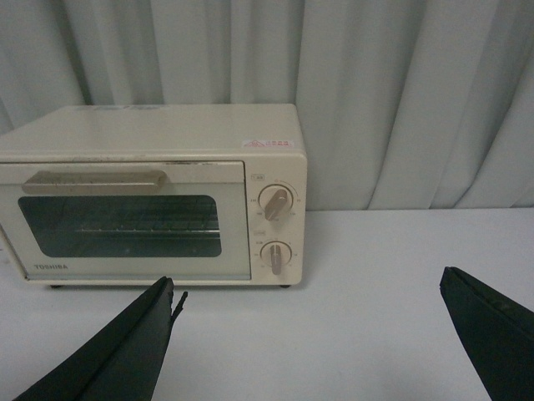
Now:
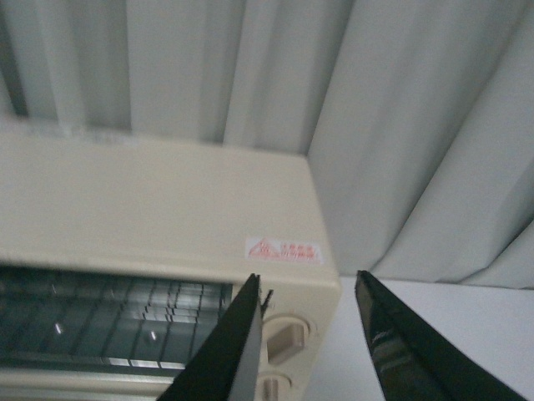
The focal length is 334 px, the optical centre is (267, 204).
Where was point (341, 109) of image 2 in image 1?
[312, 63]
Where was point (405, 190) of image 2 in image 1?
[379, 124]
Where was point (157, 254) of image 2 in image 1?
[187, 149]
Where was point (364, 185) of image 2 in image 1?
[344, 124]
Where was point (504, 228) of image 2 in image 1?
[472, 146]
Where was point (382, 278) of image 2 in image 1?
[381, 209]
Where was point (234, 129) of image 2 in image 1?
[237, 93]
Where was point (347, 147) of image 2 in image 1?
[323, 93]
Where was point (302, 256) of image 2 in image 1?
[280, 145]
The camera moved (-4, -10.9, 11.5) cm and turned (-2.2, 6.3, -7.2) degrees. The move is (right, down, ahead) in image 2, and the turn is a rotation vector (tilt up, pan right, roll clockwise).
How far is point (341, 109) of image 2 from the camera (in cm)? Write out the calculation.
Same point in image 1: (312, 63)
Lens distortion: small
With the camera's turn undone = (312, 63) rotated by (2.2, -6.3, 7.2) degrees = (294, 54)
Parallax in y = 54 - 109 = -55 px
Pixels from centre = 54 - 204 = -150 px
Depth = (focal length × move down - pixels from centre × move ahead) / parallax = (334 × (-10.9) - (-150) × 11.5) / (-55) = (-3640.6 - (-1725)) / (-55) = -1915.6 / (-55) = 34.8 cm
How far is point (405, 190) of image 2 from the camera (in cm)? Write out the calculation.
Same point in image 1: (379, 124)
Lens distortion: small
With the camera's turn undone = (379, 124) rotated by (2.2, -6.3, 7.2) degrees = (350, 125)
Parallax in y = 125 - 190 = -65 px
Pixels from centre = 125 - 204 = -79 px
Depth = (focal length × move down - pixels from centre × move ahead) / parallax = (334 × (-10.9) - (-79) × 11.5) / (-65) = (-3640.6 - (-908.5)) / (-65) = -2732.1 / (-65) = 42.0 cm
